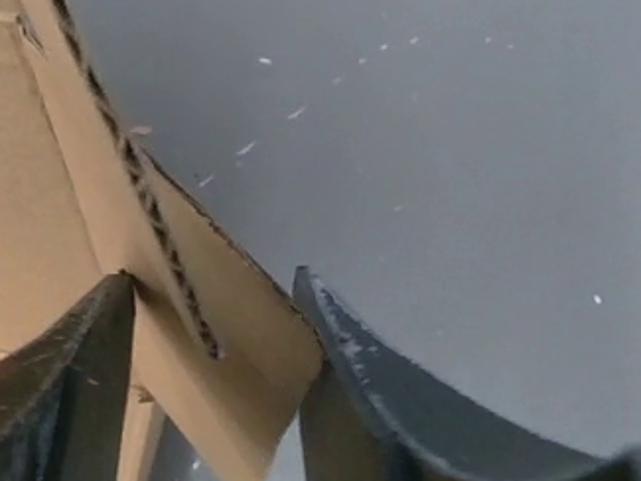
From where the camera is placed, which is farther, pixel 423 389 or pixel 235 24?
pixel 235 24

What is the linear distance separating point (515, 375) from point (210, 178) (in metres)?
0.150

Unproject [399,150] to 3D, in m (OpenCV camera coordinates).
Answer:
(0.034, -0.039, 0.340)

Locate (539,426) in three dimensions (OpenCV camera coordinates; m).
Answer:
(0.086, 0.073, 0.323)

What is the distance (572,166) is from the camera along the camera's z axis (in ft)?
1.126

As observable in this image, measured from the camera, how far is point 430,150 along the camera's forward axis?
34.1 cm

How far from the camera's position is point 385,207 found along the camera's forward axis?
1.100 ft

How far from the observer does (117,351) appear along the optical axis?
4.93 inches

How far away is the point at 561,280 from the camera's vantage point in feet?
1.096

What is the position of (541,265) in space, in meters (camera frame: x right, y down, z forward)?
(0.091, 0.010, 0.335)

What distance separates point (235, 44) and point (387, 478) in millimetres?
298

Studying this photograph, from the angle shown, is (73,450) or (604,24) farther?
(604,24)

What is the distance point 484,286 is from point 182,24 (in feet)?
0.578

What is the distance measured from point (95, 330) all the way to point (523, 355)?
247mm

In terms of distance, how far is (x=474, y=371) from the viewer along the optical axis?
325mm

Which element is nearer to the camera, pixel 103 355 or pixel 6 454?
pixel 6 454

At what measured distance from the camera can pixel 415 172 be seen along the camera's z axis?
13.33 inches

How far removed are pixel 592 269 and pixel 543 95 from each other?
78 mm

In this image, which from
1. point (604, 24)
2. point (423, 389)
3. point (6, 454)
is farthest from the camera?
point (604, 24)

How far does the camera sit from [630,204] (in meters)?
0.342

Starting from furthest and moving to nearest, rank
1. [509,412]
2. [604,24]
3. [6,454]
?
[604,24], [509,412], [6,454]

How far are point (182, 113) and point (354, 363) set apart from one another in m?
0.254

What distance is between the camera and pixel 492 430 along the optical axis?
84mm
